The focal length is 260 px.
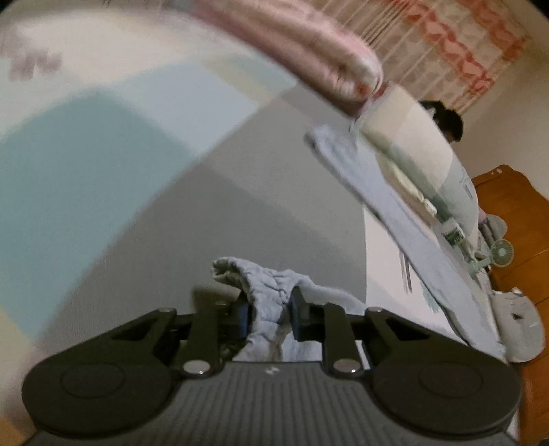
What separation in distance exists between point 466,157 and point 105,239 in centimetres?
273.3

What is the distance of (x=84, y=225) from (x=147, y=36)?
48.7cm

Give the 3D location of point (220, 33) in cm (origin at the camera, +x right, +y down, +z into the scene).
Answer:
(-17.6, -68.4, 67.5)

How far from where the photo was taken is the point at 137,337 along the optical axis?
0.080m

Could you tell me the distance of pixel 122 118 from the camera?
8.56 inches

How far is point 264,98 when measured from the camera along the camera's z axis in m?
0.461

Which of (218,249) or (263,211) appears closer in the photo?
(218,249)

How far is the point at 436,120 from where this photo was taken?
3.798 ft

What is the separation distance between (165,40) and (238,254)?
20.38 inches

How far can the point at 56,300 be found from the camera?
0.109 meters

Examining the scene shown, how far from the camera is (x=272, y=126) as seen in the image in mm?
397

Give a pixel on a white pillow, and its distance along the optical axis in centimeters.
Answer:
[422,144], 73.1 centimeters

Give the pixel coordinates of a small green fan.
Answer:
[500, 252]

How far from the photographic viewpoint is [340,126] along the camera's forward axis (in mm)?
683

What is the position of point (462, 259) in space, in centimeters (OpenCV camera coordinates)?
(70.4, 10.0, 75.1)

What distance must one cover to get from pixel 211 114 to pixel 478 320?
2.610ft

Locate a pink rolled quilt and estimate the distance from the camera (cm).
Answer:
[309, 45], 71.2 cm

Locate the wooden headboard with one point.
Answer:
(514,206)

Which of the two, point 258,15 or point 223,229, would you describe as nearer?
point 223,229

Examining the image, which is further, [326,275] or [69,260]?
[326,275]

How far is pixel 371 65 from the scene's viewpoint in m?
0.681
